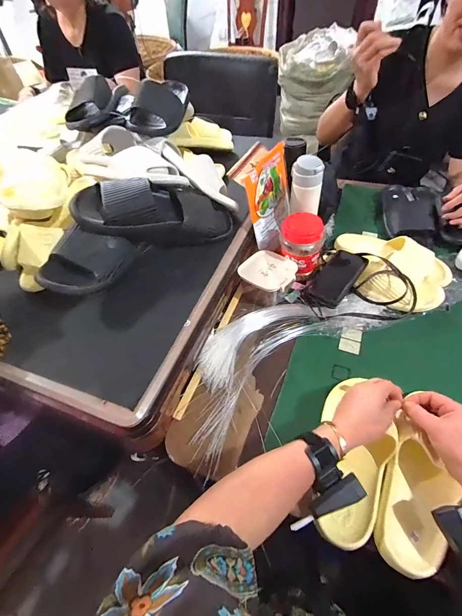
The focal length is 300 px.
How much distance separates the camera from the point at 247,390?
0.546 metres

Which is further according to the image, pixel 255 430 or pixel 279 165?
pixel 279 165

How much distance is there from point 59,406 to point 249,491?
0.306 metres

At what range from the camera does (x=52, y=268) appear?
0.507m

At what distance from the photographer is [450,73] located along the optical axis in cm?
86.5

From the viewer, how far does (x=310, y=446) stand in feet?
1.277

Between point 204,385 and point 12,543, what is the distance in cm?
64.0

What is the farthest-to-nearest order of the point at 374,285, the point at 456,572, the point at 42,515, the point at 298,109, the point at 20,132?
the point at 298,109 > the point at 20,132 > the point at 42,515 > the point at 374,285 > the point at 456,572

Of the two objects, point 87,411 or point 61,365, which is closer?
point 87,411

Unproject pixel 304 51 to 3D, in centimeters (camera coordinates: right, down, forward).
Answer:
(47.4, -164.6, 195.2)

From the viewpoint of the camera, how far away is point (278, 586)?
0.470 metres

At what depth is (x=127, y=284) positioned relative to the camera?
0.562 metres

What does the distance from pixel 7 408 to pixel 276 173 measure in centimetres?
87.3

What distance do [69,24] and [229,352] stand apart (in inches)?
56.71

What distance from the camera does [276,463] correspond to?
1.234 feet

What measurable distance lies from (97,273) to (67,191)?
0.212 m

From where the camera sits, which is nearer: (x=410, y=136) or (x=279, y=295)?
(x=279, y=295)

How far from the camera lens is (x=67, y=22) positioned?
1.160 m

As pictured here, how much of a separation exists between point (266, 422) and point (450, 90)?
3.552 ft

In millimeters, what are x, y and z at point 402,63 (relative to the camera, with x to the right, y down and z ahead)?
(509, -724, 901)

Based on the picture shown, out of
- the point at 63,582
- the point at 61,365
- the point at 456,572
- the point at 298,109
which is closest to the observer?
the point at 456,572

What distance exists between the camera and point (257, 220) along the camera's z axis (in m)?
0.687

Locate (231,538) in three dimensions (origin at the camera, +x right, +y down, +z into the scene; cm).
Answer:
(0.1, 22.3, 29.4)
